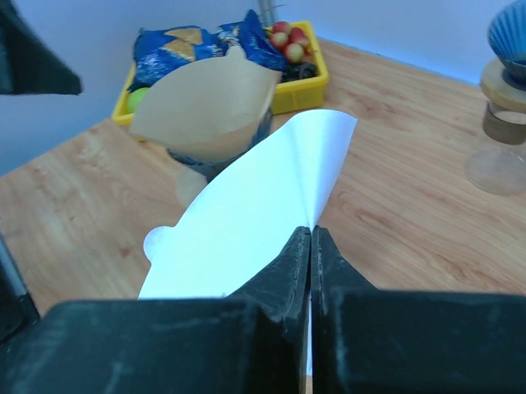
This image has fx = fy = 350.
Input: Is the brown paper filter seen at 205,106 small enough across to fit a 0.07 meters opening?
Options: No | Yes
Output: No
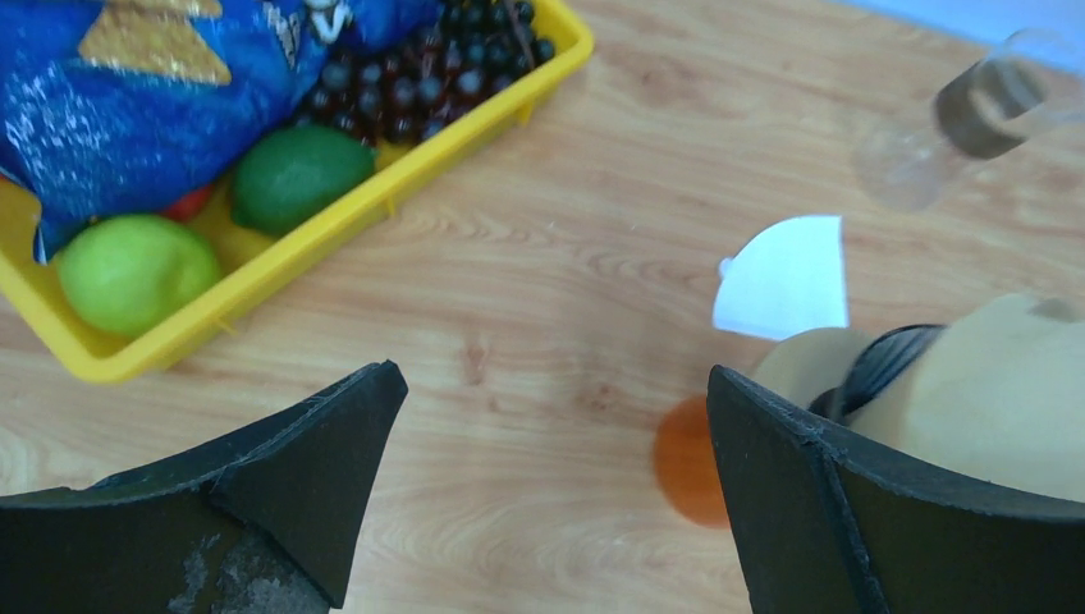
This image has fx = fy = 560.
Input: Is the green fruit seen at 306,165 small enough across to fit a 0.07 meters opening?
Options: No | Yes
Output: Yes
